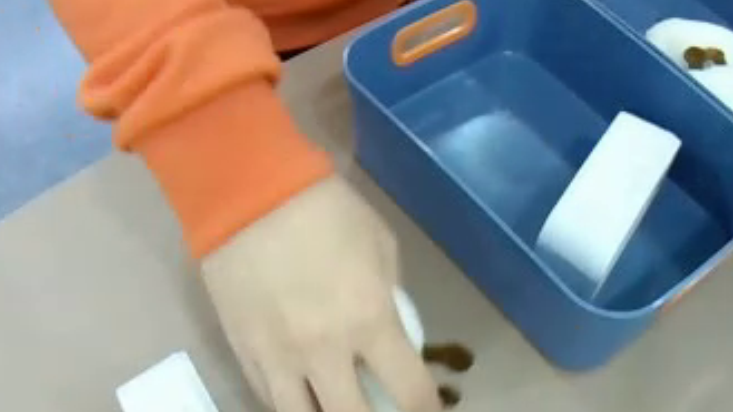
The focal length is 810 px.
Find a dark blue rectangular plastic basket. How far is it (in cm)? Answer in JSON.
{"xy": [484, 87], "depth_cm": 64.1}
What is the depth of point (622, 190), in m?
0.508
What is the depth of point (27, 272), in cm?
52.5
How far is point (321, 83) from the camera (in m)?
0.632
